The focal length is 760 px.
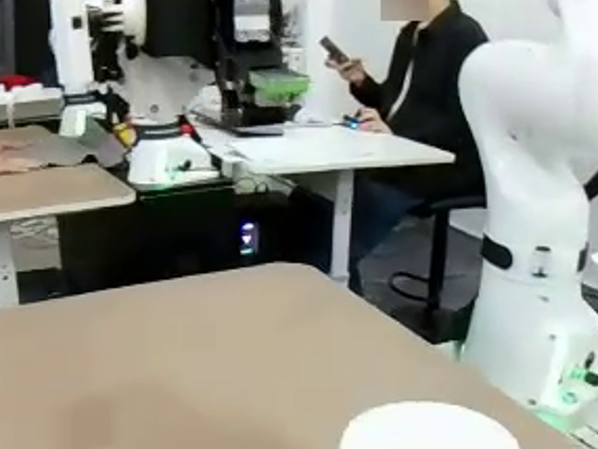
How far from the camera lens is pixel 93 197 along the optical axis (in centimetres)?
160.8

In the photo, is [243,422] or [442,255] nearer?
[243,422]

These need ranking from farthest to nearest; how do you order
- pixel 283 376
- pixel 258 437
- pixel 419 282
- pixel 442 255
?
pixel 419 282
pixel 442 255
pixel 283 376
pixel 258 437

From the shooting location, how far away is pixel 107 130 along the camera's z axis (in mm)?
2297

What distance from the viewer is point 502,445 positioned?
0.202 metres

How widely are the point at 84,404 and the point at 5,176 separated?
1.444m

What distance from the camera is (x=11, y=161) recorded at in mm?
1910

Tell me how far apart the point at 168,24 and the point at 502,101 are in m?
0.408

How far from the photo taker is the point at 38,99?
3.559 meters

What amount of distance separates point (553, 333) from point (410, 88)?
74.08 inches

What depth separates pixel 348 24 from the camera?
14.467 feet

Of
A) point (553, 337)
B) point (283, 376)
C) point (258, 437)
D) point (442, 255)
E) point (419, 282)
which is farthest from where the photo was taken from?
point (419, 282)

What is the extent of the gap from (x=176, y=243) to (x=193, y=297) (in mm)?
1288

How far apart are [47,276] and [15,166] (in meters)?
0.425

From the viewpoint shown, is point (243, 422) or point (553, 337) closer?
point (243, 422)

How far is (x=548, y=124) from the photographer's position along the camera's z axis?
0.707 metres

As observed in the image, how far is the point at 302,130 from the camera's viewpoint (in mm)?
2320

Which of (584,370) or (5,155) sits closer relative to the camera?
(584,370)

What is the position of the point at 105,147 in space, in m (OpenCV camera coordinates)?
(-0.556, -0.232, 2.140)

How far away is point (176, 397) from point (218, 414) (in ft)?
0.138

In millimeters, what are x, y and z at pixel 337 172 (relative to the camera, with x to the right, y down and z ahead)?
(100, -137, 1967)

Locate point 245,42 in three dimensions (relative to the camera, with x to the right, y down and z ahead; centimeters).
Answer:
(-3.1, -10.9, 44.1)

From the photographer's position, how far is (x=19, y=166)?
6.222ft
